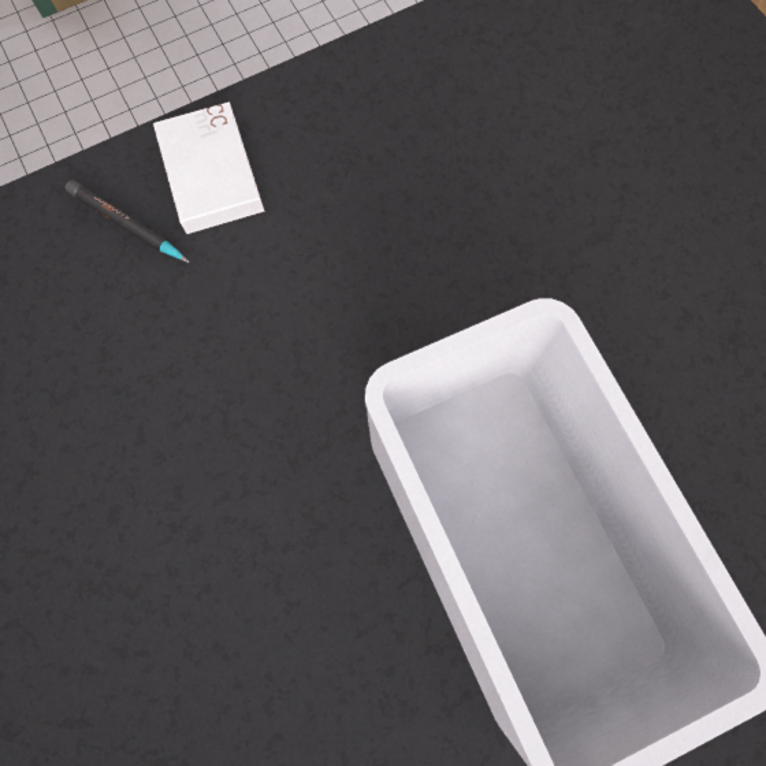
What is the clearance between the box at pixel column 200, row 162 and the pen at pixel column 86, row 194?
~1.1 cm

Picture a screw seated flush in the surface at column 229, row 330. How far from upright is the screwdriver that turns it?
~0 degrees

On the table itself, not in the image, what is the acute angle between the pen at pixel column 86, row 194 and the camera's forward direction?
~54 degrees

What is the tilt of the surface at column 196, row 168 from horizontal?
~0 degrees

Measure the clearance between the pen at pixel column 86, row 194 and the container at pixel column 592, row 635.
~13.7 cm

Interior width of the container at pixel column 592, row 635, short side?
~7.8 cm

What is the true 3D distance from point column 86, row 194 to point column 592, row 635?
~34.8 cm

